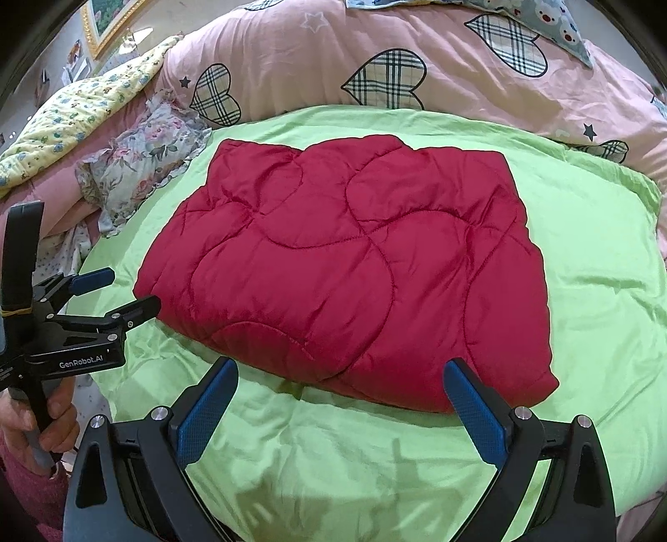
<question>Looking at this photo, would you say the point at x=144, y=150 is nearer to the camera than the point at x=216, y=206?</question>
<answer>no</answer>
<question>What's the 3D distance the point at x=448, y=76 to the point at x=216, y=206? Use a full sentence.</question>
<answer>distance from the point at x=448, y=76 to the point at x=216, y=206 is roughly 521mm</answer>
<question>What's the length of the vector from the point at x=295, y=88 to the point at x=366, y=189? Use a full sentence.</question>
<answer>From the point at x=295, y=88 to the point at x=366, y=189 it is 452mm.</answer>
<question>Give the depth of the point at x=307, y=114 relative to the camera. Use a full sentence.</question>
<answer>Relative to the camera, the point at x=307, y=114 sits at a depth of 512mm.</answer>
